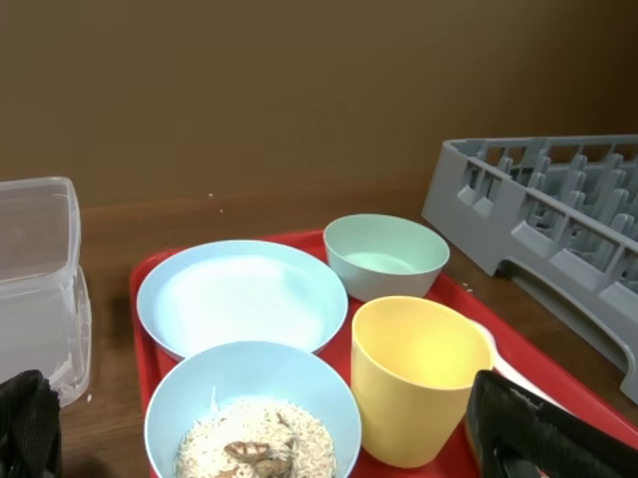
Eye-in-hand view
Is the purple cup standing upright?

The cup is upright, but it is yellow, not purple.

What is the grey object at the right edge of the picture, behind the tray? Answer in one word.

Rack

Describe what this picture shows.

Pastel-coloured dishes and a cup sit on a red tray on a dark wooden surface, with clear plastic containers to the left, a grey plastic rack to the right and black gripper fingers at the lower edges.

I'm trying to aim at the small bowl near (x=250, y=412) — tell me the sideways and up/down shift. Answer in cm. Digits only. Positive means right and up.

(-0.7, -15.6)

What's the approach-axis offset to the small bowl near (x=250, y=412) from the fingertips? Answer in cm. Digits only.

13.5

